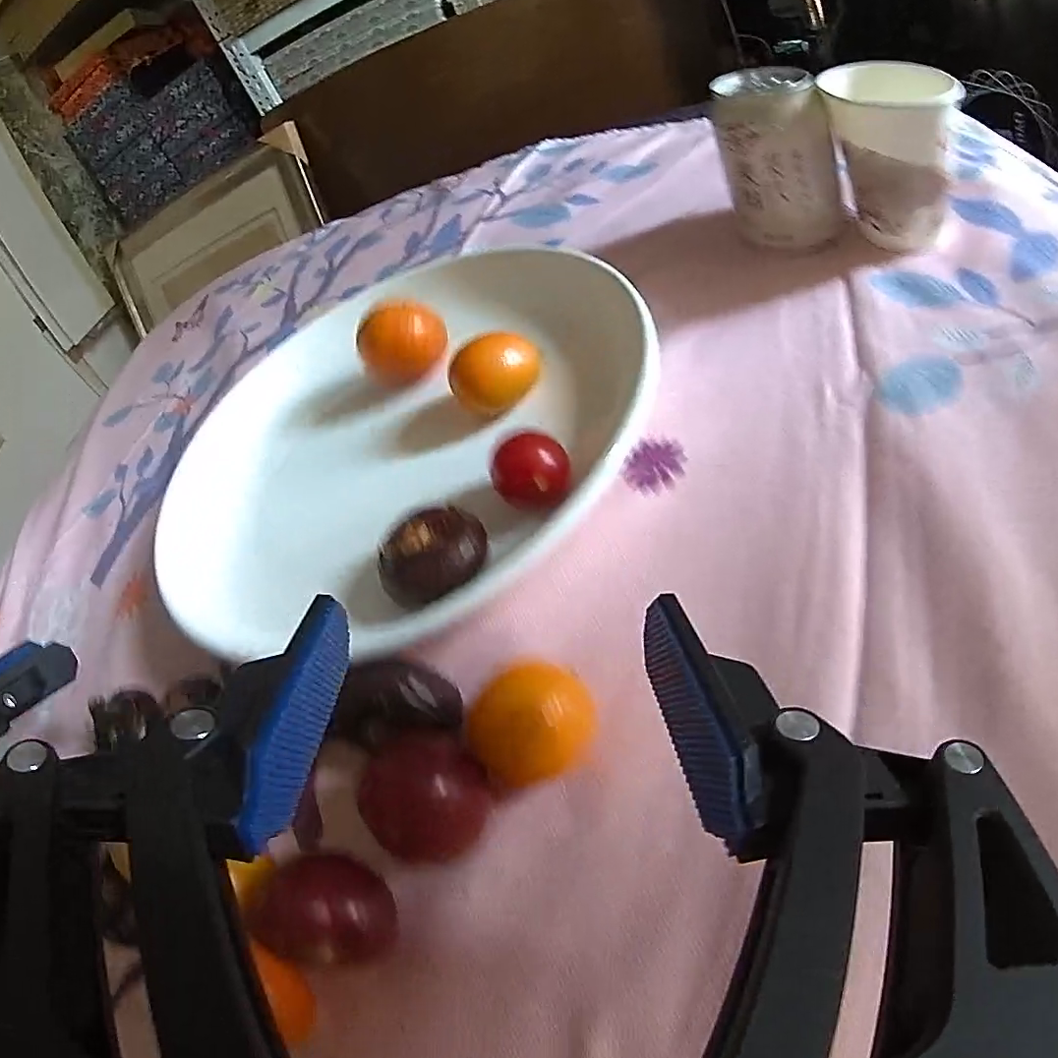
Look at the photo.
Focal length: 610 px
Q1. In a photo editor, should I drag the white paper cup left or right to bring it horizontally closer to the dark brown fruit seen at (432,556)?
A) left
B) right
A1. A) left

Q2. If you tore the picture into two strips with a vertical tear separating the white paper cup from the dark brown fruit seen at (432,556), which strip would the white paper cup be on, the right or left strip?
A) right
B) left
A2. A) right

